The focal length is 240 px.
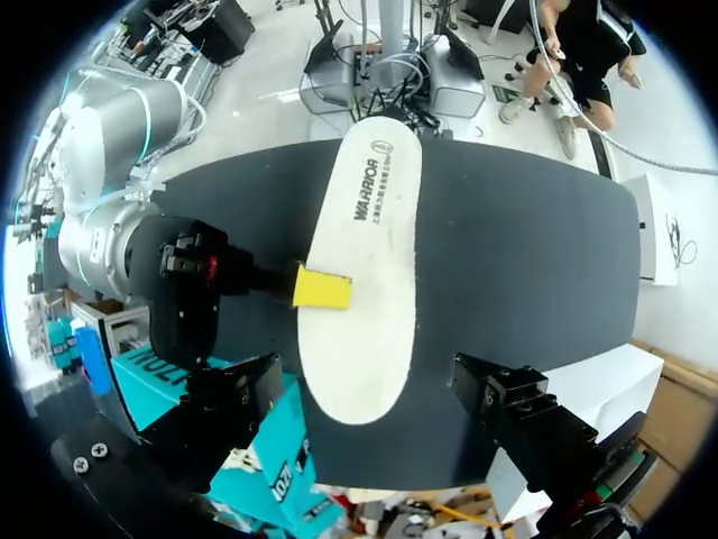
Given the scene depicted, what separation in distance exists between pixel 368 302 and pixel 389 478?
45.0cm

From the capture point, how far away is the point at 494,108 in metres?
0.930

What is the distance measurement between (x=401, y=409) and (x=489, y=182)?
38.5 centimetres

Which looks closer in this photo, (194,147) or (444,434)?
(444,434)

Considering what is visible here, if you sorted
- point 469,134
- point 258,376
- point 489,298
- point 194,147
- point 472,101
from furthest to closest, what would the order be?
point 194,147, point 469,134, point 472,101, point 489,298, point 258,376

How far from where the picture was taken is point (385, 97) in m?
0.866

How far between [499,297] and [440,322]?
10.1 centimetres

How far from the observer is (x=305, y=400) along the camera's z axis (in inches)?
14.12

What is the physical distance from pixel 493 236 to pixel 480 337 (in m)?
0.153

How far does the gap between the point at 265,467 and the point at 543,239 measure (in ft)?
1.703

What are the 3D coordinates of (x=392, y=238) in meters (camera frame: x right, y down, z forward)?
(0.019, -0.026, 0.166)

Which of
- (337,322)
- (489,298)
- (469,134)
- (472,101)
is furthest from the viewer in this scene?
(469,134)

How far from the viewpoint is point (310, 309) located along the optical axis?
0.161 meters

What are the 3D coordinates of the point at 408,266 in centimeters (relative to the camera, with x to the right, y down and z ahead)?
(3.1, -0.6, 16.6)

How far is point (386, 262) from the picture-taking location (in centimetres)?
16.5

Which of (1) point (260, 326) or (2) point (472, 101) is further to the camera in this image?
(2) point (472, 101)

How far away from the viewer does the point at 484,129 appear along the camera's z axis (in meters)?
0.943

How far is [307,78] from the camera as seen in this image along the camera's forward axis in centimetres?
72.1

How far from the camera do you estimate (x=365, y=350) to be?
0.163m

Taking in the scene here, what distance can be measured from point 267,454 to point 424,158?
46.1cm

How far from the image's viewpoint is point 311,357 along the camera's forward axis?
6.29 inches

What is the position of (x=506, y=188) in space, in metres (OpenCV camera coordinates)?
(0.218, -0.135, 0.302)
